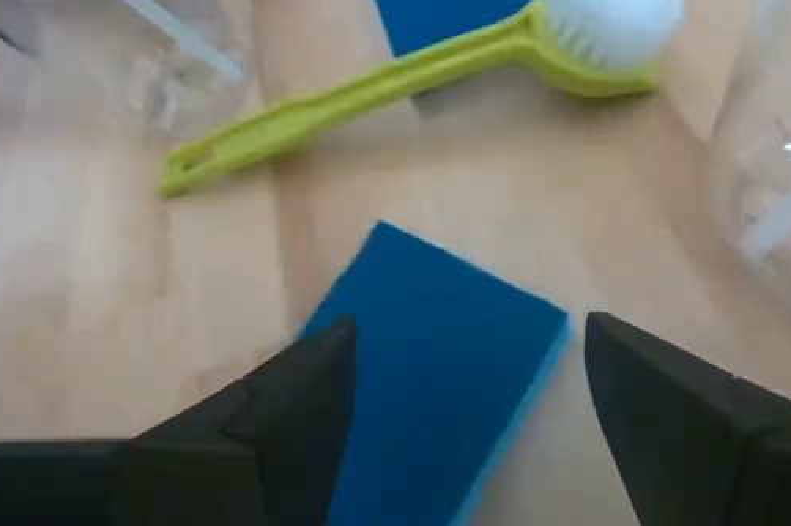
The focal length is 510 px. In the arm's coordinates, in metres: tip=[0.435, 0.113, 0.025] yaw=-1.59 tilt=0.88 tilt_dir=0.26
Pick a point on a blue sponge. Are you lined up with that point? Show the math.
Blue sponge: pixel (460, 337)
Where the gripper would land if lowered vertically: (496, 358)
Error right in the image ≈ -0.009 m
Error up in the image ≈ 0.007 m
Image right, in the arm's axes = (cos(yaw), sin(yaw)) = (cos(-1.59), sin(-1.59)) = (-0.019, -1.000)
Image up, in the arm's axes = (-sin(yaw), cos(yaw)) = (1.000, -0.019)
Move = error right × image right + error up × image up = -0.009 × (-0.019, -1.000) + 0.007 × (1.000, -0.019) = (0.007, 0.009) m
Target = tip + move = (0.435, 0.113) + (0.007, 0.009) = (0.442, 0.122) m
Length of the move = √(0.007² + 0.009²) = 0.011 m
Lined up (within 0.02 m)? 0.011 < 0.02, so yes
